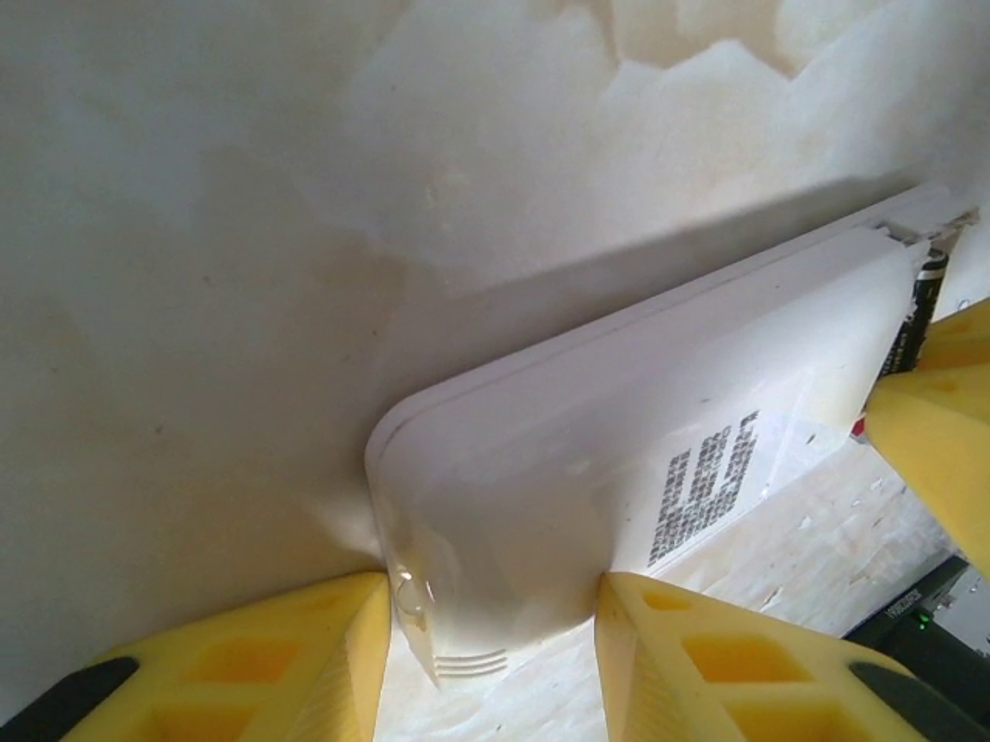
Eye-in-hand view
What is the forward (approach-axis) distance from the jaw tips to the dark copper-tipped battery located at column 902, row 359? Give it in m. The approach-axis offset between the TCP and the dark copper-tipped battery located at column 902, row 359 is 0.039 meters.
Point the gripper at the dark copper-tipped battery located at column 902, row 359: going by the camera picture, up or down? The gripper, to aim squarely at the dark copper-tipped battery located at column 902, row 359, must move in the image up.
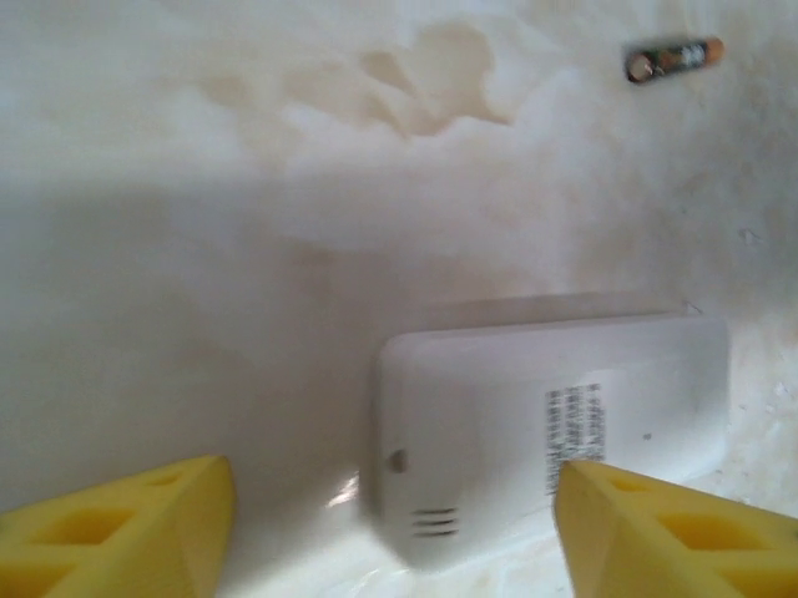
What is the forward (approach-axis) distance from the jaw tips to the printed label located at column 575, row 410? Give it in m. The approach-axis offset between the TCP and the printed label located at column 575, row 410 is 0.028 meters.
